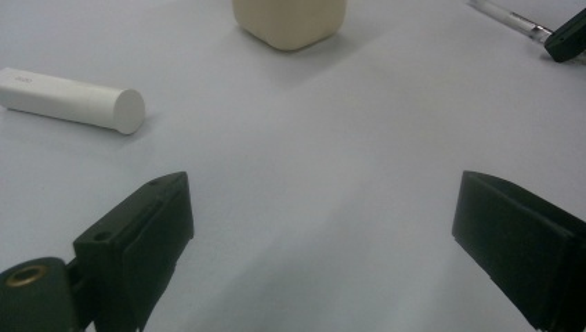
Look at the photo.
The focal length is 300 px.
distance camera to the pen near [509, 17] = 307 mm
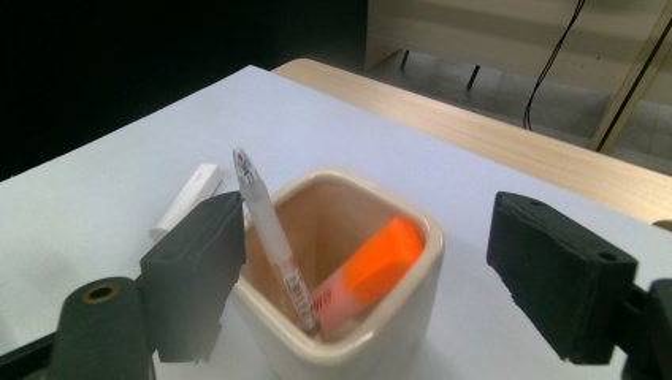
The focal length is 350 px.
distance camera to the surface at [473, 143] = 391 mm
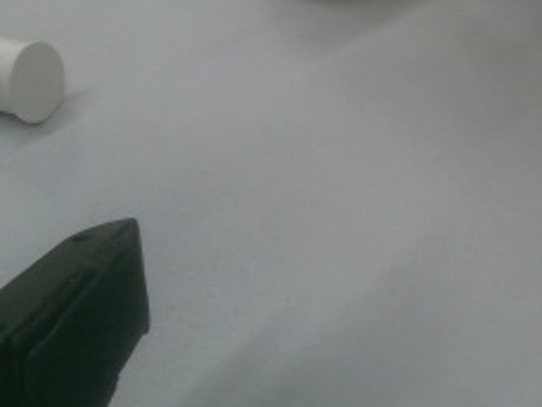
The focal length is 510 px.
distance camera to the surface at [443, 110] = 195 mm
